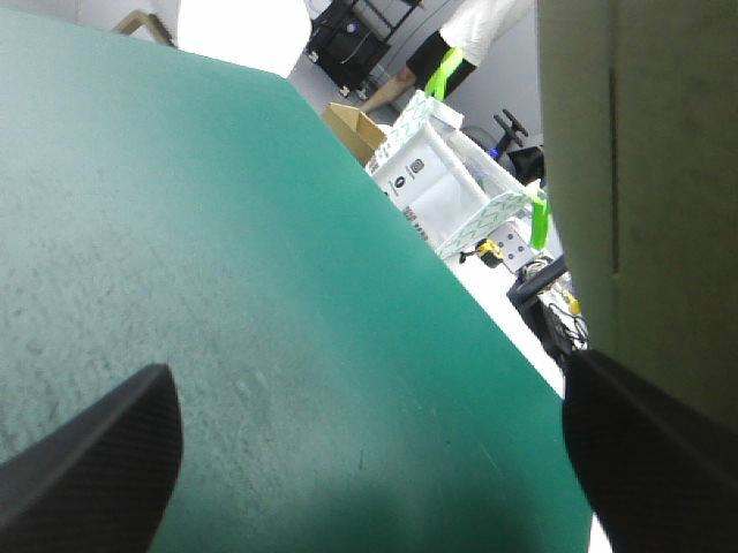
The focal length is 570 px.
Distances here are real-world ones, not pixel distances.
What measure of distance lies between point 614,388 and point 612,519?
23 mm

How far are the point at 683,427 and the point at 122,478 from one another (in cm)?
8.8

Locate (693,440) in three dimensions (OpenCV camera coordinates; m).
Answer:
(0.046, 0.027, 0.081)

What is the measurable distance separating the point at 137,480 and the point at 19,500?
0.099ft

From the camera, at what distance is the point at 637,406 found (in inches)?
3.61

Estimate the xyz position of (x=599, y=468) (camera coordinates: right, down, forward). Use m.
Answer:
(0.043, 0.040, 0.105)

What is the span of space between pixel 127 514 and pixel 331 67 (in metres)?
3.963

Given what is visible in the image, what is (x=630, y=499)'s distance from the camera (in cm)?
9.5

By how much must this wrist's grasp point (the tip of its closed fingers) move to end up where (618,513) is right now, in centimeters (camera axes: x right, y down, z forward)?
(4.2, 1.4, -2.1)

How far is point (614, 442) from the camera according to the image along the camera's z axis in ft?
0.324

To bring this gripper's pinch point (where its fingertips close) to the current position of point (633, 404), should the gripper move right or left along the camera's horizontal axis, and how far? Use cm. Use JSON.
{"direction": "right", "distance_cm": 4.2}

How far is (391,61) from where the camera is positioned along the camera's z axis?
146.84 inches

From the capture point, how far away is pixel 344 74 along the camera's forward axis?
385.1 centimetres

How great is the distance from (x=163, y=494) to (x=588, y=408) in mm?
82

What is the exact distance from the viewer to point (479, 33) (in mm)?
2920

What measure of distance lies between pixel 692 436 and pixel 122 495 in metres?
0.088

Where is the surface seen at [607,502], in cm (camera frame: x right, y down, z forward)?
(4.3, 4.5, 10.2)

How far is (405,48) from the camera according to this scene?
12.095ft

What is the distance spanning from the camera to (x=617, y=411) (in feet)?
0.318

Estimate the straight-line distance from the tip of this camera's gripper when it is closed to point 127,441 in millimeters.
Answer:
48

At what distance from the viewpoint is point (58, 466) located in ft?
0.260
